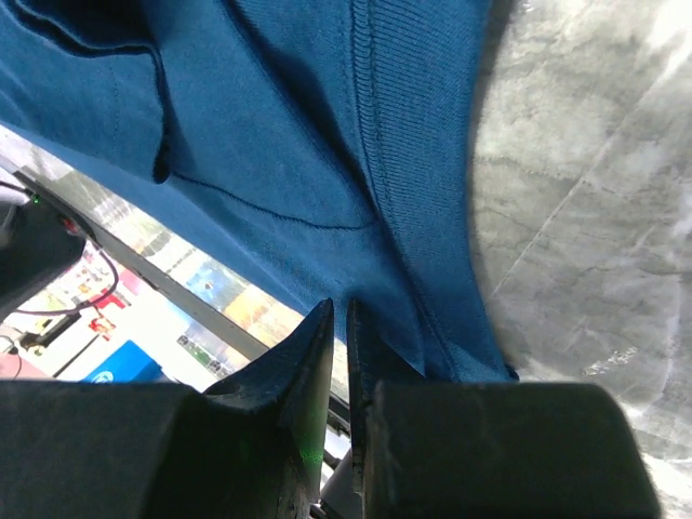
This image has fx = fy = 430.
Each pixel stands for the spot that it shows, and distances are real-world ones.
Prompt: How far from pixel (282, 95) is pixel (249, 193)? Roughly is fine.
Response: Roughly 50 mm in a straight line.

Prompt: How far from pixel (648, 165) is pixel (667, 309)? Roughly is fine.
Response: Roughly 33 mm in a straight line.

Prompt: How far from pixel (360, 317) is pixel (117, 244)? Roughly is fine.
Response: Roughly 499 mm in a straight line.

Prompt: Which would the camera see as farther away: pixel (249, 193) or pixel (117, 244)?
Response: That's pixel (117, 244).

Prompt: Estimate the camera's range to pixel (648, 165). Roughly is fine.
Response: I'd say 63 mm.

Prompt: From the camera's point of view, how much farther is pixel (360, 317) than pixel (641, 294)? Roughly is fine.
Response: Estimated 49 mm.

